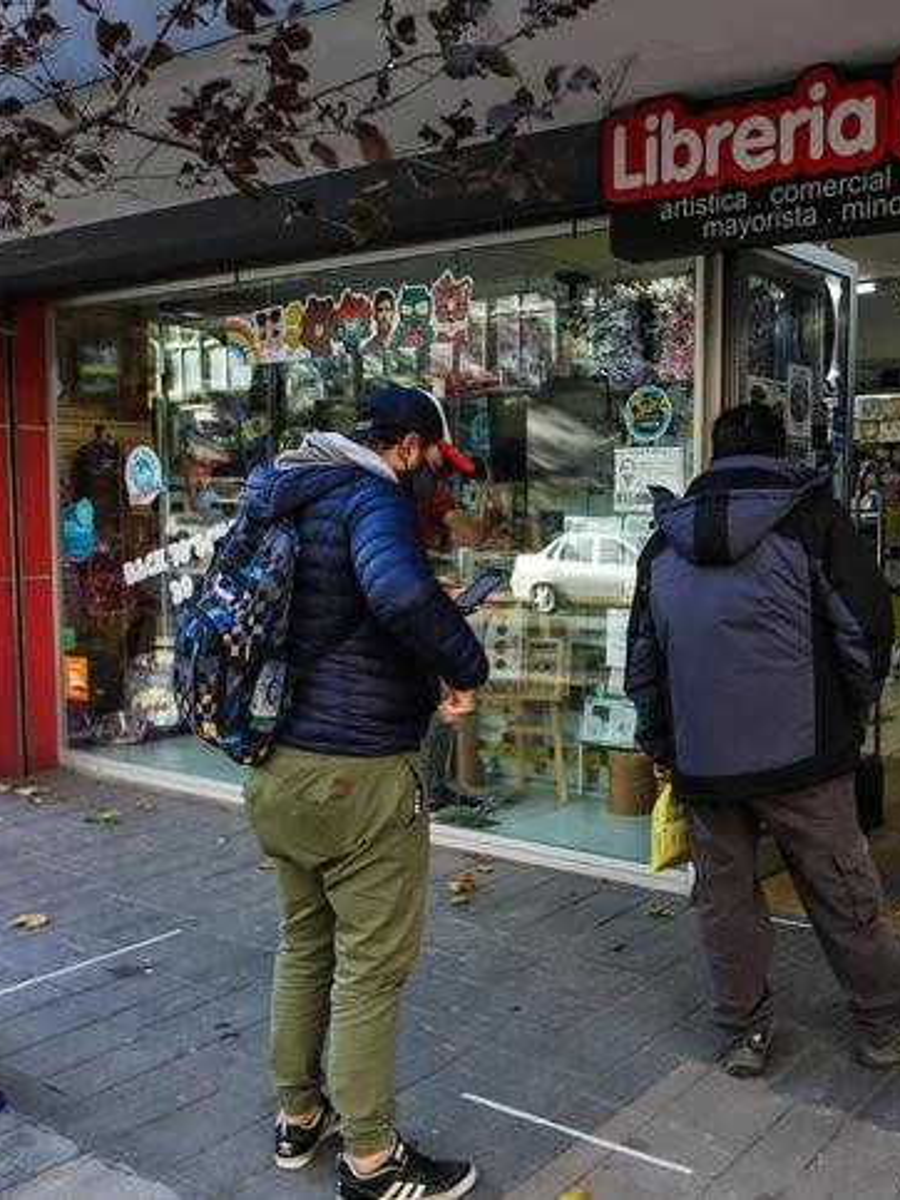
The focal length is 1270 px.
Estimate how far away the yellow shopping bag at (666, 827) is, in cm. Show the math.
Edge pixels: (666, 781), (666, 871)
Real size: about 32.2 cm
Size in pixels = 871 - 781 = 90 px
Distance from the camera = focal length * real size / size in pixels = 1270 * 32.2 / 90 = 454.4 cm
